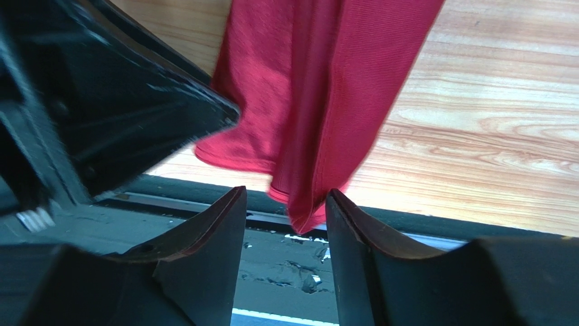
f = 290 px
Query: How far is pixel (538, 181) from me, looking through this camera?
Result: 7.3 inches
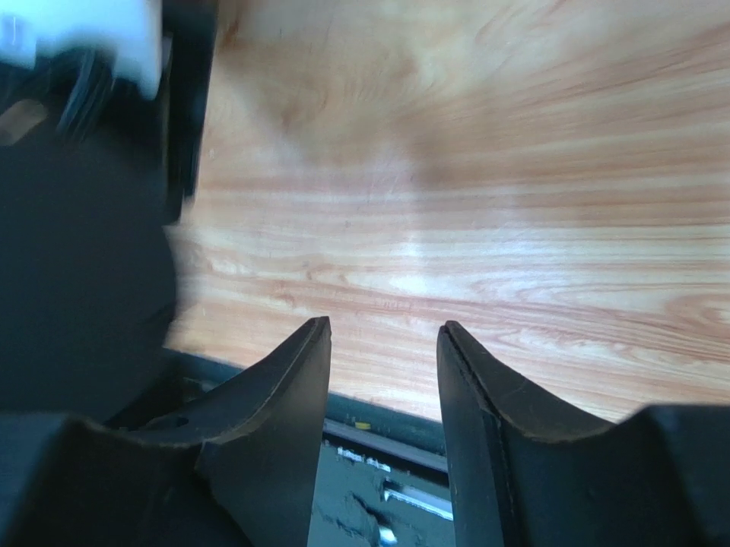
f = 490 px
Query: How far is pixel (388, 33) from me, looking through this camera?
Result: 7.9 inches
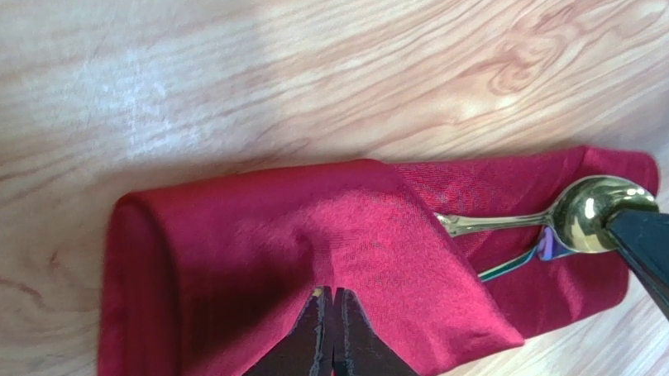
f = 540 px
Query: How far is pixel (124, 326) from me, looking through this camera?
Result: 5.2 inches
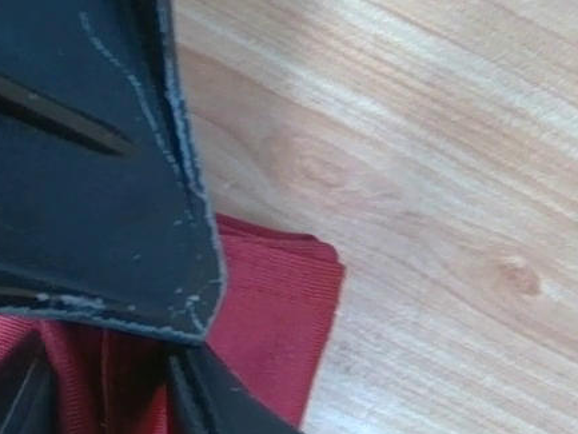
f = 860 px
Query: How far is pixel (231, 10) from me, looking through this camera?
Result: 7.1 inches
